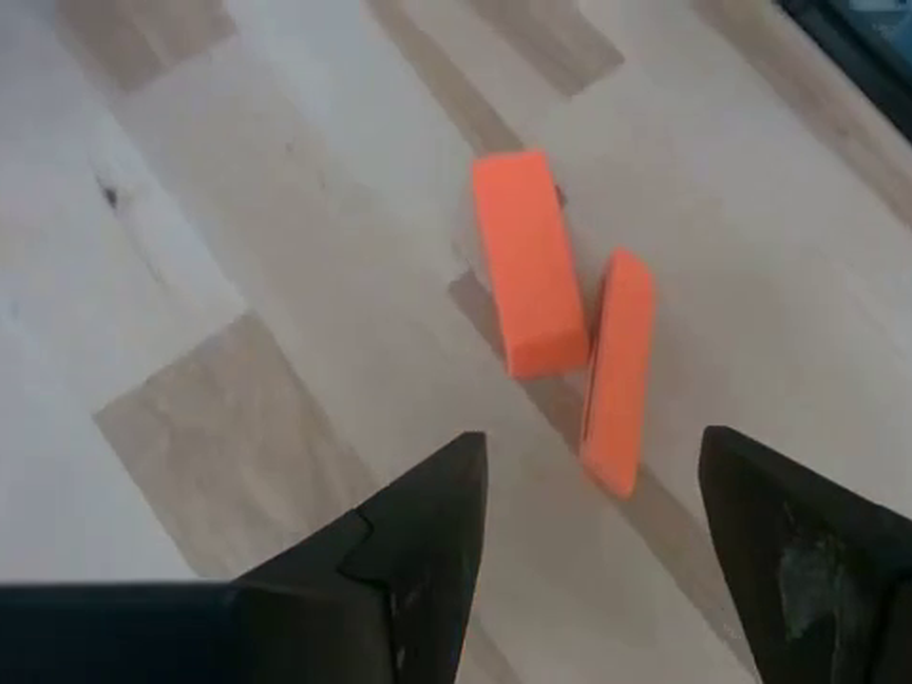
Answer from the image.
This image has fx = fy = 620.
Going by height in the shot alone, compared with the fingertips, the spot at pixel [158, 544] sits lower.
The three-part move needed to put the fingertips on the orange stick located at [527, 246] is 15 millimetres left, 26 millimetres up and 63 millimetres forward.
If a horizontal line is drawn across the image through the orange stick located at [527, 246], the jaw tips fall below it.
